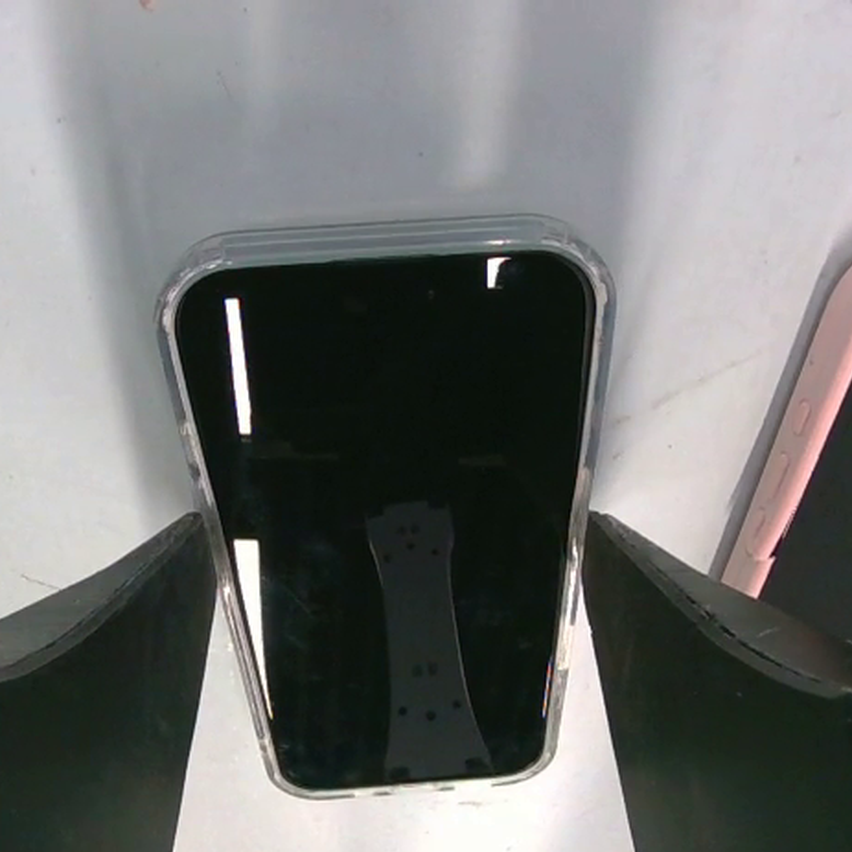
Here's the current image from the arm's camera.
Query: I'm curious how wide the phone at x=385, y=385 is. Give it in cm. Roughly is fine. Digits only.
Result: 8
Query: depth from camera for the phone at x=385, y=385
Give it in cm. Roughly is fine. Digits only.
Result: 13
